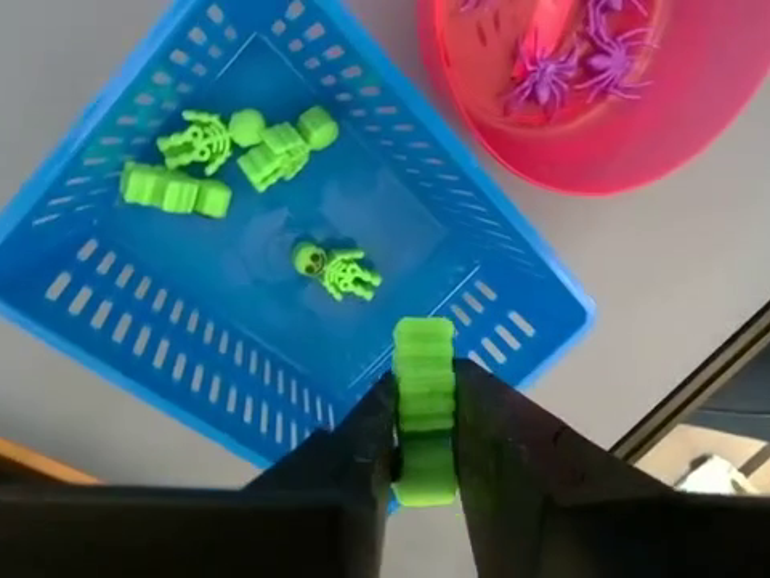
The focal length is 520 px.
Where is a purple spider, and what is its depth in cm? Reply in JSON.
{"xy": [611, 61], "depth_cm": 19.1}
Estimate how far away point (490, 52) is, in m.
0.18
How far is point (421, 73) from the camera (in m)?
0.18
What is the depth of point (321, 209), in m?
0.20
